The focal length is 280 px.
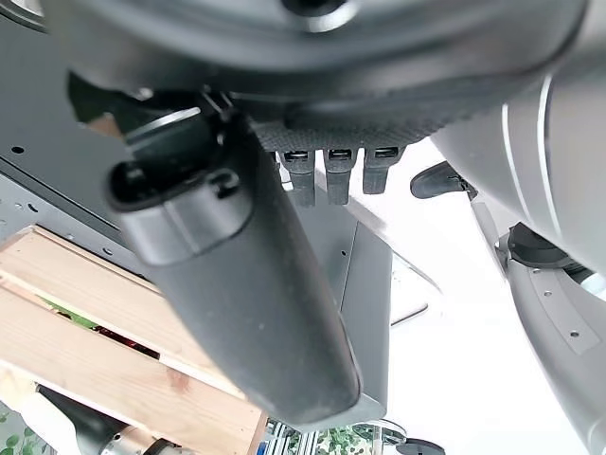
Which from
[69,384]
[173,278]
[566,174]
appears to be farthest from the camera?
[69,384]

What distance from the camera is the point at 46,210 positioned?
354 millimetres

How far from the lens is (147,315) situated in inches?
14.58

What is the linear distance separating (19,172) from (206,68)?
17.79 inches

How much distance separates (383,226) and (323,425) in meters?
0.64

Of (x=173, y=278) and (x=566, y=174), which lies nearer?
(x=173, y=278)

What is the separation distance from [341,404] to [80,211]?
41.0 cm

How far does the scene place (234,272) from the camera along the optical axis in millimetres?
58

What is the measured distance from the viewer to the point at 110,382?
31.8 centimetres

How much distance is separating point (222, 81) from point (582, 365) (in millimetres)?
323

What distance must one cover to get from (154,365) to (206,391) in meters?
0.07

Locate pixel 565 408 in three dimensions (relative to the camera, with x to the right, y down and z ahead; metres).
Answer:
(0.200, 0.132, 0.215)

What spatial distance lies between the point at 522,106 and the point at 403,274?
2.220 ft

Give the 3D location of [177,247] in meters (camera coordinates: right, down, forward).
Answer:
(-0.023, 0.002, 0.053)

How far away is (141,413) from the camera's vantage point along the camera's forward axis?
0.31 meters

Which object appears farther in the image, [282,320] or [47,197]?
[47,197]

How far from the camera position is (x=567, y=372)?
0.23m

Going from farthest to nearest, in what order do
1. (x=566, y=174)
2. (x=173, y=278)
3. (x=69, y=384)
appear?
(x=69, y=384) > (x=566, y=174) > (x=173, y=278)

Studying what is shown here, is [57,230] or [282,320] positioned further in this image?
[57,230]

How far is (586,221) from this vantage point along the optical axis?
151 mm

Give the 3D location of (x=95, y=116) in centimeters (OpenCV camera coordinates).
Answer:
(-3.7, -2.1, 5.1)

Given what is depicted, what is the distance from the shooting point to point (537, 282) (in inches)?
11.85

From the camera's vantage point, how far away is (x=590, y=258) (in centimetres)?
15.9
